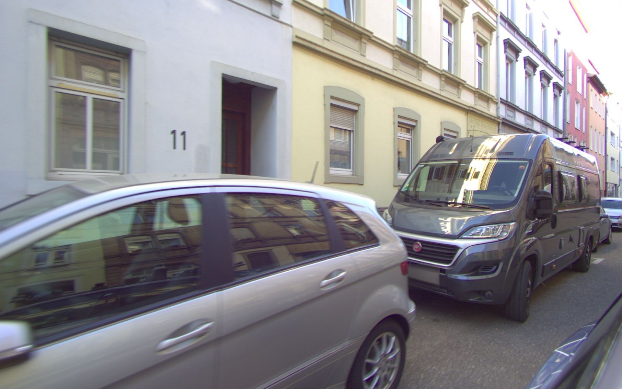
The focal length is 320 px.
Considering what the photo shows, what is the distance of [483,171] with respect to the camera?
7.39 m

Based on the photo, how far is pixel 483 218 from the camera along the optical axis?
3848 mm

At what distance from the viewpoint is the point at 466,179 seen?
5.82m

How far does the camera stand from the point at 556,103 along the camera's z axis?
67.8 feet

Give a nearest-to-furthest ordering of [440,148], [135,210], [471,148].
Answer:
[135,210] → [471,148] → [440,148]

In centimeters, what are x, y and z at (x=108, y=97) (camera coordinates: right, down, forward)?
(-294, -133, 477)

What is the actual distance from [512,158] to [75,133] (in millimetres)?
6304

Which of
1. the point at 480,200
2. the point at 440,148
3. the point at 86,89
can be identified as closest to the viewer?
the point at 480,200

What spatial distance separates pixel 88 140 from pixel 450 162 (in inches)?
216

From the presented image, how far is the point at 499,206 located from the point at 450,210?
59cm

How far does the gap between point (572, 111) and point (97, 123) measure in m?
28.3

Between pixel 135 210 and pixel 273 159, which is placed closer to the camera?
pixel 135 210

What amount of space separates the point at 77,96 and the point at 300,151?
3.91 metres

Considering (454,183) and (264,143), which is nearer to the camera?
(454,183)

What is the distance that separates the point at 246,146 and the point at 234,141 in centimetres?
29

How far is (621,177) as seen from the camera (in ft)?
123

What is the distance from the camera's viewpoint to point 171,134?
5143 mm

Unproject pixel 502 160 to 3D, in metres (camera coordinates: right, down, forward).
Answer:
(2.84, -0.42, 4.67)

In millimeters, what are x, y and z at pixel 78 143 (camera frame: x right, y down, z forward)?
(-3374, -670, 4759)

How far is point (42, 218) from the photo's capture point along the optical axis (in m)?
1.21

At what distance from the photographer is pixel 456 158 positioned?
5.15m

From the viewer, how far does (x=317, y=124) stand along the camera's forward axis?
712 cm

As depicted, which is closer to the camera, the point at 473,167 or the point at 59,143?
the point at 59,143
